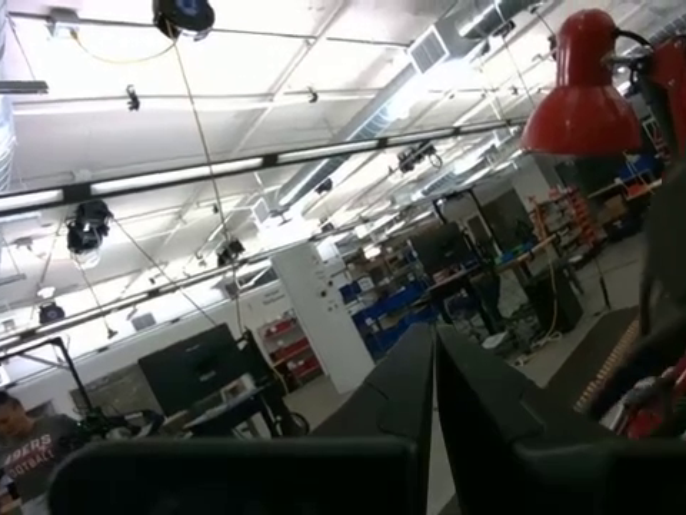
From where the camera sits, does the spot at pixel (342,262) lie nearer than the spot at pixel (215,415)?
no
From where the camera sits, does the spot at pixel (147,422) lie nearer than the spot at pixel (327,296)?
yes
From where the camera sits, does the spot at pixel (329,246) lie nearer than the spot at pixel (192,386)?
no
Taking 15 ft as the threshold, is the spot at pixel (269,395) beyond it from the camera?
no
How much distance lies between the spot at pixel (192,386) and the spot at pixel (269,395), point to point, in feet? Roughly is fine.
around 2 ft
